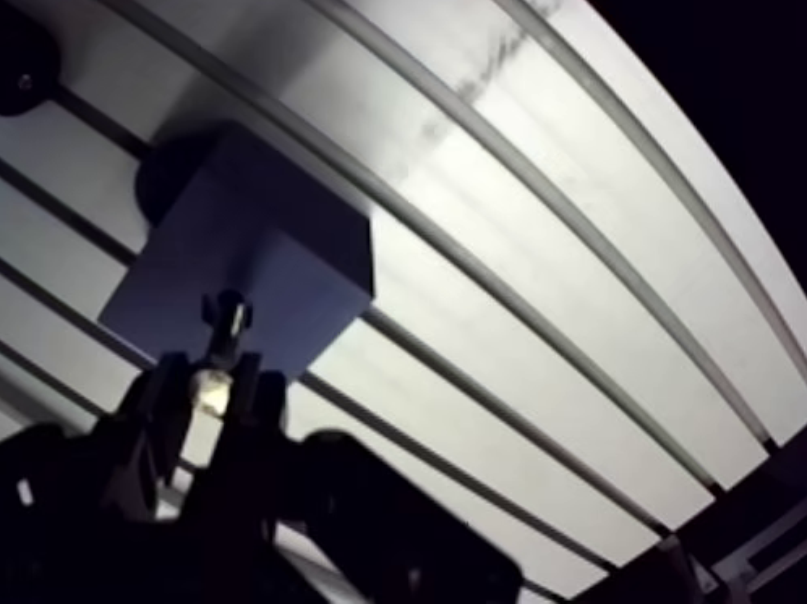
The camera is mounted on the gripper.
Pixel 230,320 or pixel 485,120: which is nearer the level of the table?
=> pixel 485,120
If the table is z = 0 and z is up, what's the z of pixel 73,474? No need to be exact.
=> 0.18 m
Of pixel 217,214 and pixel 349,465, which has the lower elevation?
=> pixel 217,214
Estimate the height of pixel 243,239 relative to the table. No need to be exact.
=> 0.07 m
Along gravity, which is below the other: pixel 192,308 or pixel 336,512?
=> pixel 192,308
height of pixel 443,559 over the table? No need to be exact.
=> 0.20 m
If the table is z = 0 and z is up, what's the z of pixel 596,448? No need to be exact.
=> 0.00 m
